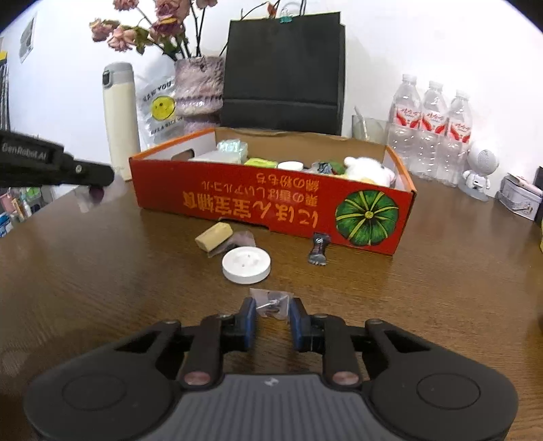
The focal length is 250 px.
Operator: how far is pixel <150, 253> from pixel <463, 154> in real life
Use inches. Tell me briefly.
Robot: Best guess: 23.9 in.
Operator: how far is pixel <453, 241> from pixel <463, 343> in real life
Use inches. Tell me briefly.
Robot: Best guess: 6.7 in.
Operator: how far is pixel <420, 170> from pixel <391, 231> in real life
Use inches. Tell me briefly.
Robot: Best guess: 15.1 in.
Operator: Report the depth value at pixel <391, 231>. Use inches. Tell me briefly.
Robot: 8.7 in from the camera.
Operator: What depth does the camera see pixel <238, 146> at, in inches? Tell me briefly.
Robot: The depth is 15.8 in.
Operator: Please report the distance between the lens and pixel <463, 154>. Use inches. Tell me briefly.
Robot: 16.3 in.
